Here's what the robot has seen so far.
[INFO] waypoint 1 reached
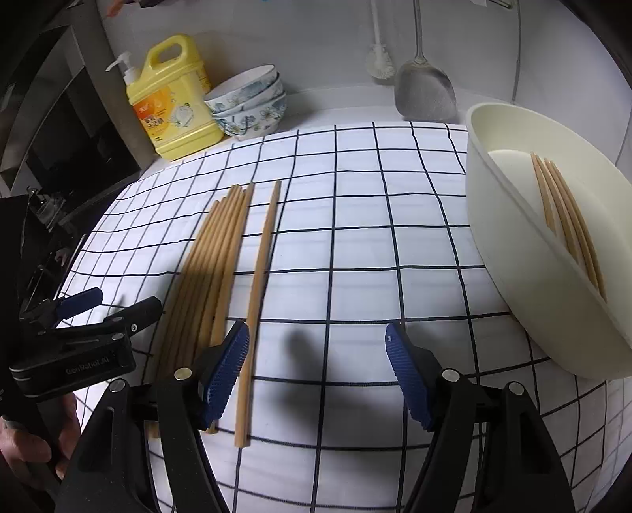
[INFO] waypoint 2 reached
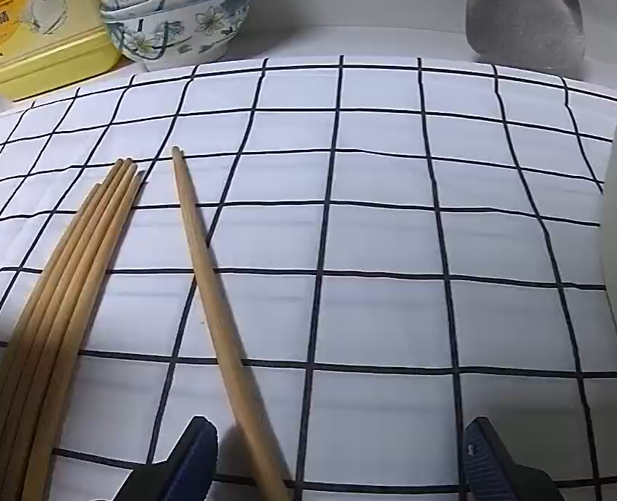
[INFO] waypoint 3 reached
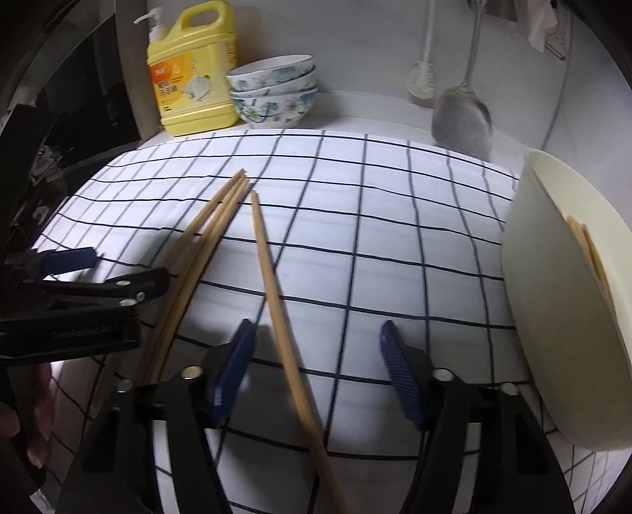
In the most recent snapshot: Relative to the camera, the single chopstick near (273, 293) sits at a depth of 13.5 cm.
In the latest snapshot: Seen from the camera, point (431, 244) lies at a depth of 16.2 cm.
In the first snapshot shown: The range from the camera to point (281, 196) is 22.8 cm.
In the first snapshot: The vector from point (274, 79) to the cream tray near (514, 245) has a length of 33.3 cm.
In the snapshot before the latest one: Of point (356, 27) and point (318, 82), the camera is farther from point (356, 27).
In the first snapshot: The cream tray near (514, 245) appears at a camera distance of 9.8 cm.
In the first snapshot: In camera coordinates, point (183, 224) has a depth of 23.4 cm.
